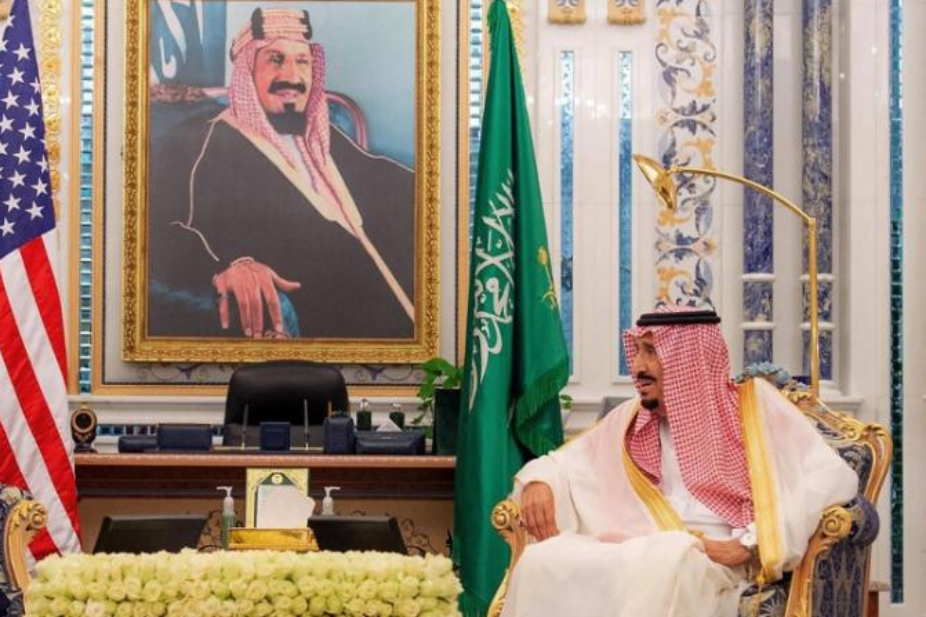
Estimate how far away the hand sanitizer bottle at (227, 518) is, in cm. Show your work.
Edge pixels: (222, 485), (226, 549)
Real size ≈ 19.3 cm
Size in the image = √((226 - 222)² + (549 - 485)²) = 64 px
Focal length ≈ 1660 px
Distance from the camera = focal length · real size / size in the image = 1660 · 19.3 / 64 = 500.6 cm
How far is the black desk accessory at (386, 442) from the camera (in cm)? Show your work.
Edge pixels: (355, 442), (425, 442)
Real size ≈ 26.0 cm
Size in the image = 425 - 355 = 70 px
Distance from the camera = focal length · real size / size in the image = 1660 · 26.0 / 70 = 616.6 cm
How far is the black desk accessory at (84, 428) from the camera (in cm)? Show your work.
Edge pixels: (84, 403), (84, 452)
Real size ≈ 19.1 cm
Size in the image = 452 - 403 = 49 px
Distance from the camera = focal length · real size / size in the image = 1660 · 19.1 / 49 = 647.1 cm
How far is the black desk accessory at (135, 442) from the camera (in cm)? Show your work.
Edge pixels: (117, 444), (158, 444)
Real size ≈ 15.2 cm
Size in the image = 158 - 117 = 41 px
Distance from the camera = focal length · real size / size in the image = 1660 · 15.2 / 41 = 615.4 cm
